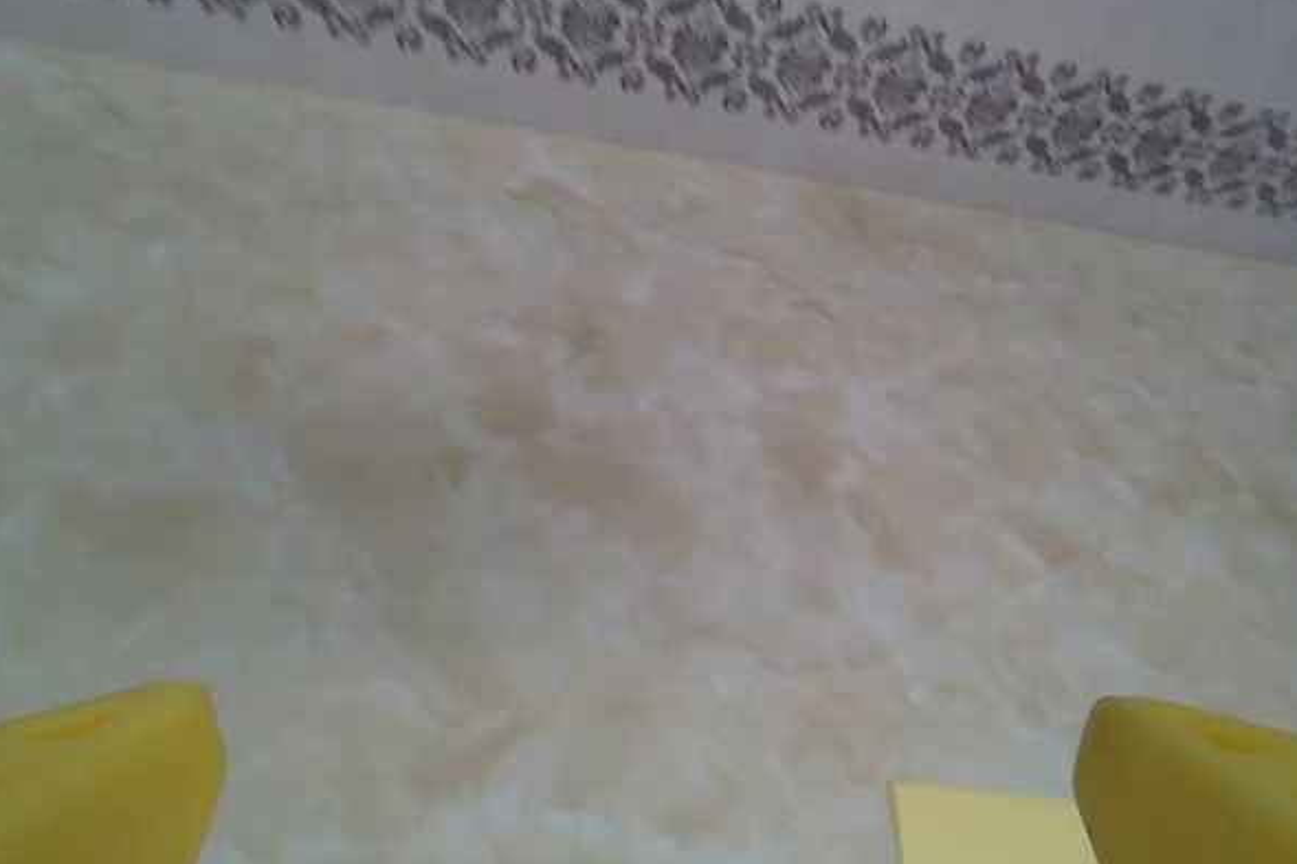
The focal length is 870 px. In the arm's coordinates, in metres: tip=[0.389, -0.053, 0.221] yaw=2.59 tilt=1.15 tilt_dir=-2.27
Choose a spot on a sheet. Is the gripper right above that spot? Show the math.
Sheet: at (999, 862)
Spot straight below the gripper: below the image
Error right in the image ≈ 0.200 m
Error up in the image ≈ 0.038 m
Image right, in the arm's axes = (cos(yaw), sin(yaw)) = (cos(2.59), sin(2.59)) = (-0.852, 0.524)
Image up, in the arm's axes = (-sin(yaw), cos(yaw)) = (-0.524, -0.852)
Move = error right · image right + error up · image up = 0.200 · (-0.852, 0.524) + 0.038 · (-0.524, -0.852) = (-0.190, 0.072) m
New position = tip + move = (0.389, -0.053) + (-0.190, 0.072) = (0.199, 0.019) m
Distance to move = √((-0.190)² + 0.072²) = 0.203 m
Lined up (within 0.02 m)? 0.203 ≥ 0.02, so no
